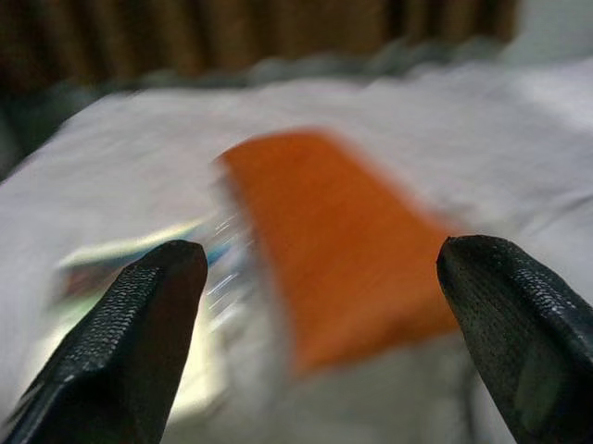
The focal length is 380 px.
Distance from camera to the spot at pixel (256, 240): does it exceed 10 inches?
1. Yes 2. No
1. Yes
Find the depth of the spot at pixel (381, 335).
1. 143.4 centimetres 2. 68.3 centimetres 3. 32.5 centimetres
3. 32.5 centimetres
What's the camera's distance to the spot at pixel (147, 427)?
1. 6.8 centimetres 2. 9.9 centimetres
1. 6.8 centimetres
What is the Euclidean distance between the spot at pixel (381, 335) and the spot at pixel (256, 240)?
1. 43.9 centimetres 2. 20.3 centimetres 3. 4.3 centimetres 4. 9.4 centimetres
2. 20.3 centimetres
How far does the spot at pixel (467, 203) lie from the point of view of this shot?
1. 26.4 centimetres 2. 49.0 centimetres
2. 49.0 centimetres
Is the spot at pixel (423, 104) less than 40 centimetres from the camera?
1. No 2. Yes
1. No
